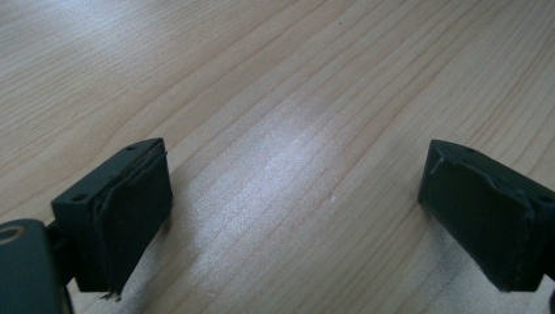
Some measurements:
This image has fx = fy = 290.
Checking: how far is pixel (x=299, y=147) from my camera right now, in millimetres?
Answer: 111 mm
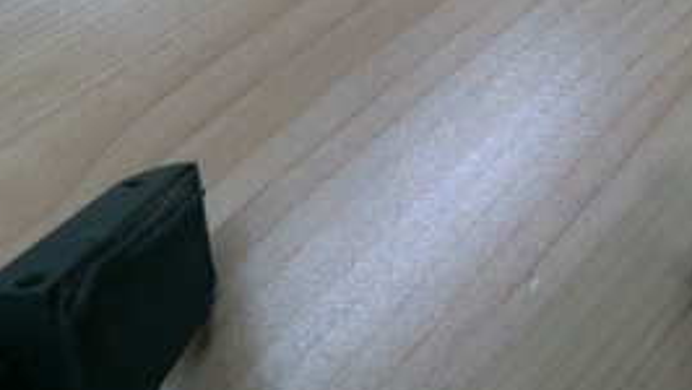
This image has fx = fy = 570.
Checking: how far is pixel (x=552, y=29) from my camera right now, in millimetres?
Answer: 121 mm
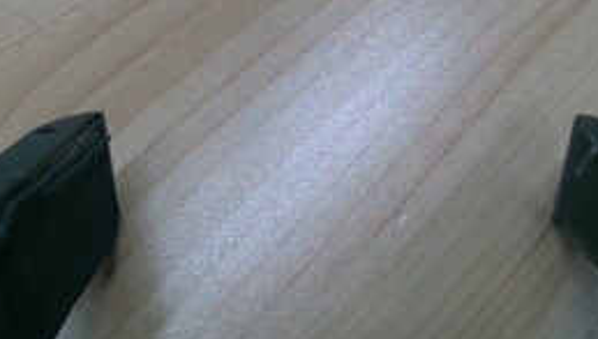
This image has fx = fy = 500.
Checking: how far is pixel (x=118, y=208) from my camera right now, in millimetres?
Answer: 101 mm
